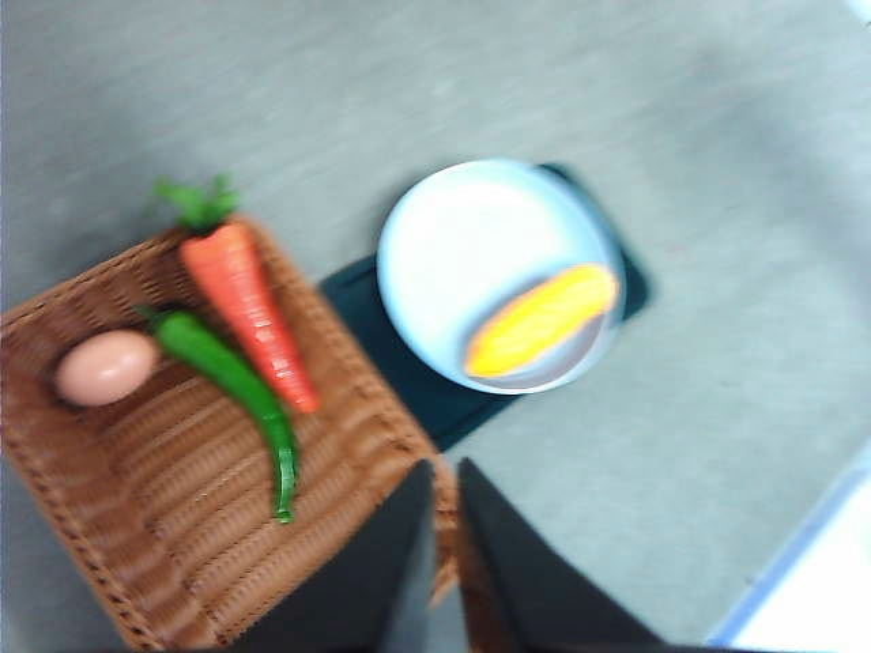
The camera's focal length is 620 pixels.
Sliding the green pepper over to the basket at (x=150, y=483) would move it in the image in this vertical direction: down.
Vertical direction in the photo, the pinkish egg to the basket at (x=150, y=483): down.
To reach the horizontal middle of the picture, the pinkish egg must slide right.
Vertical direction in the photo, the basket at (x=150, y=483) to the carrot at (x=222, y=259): up.
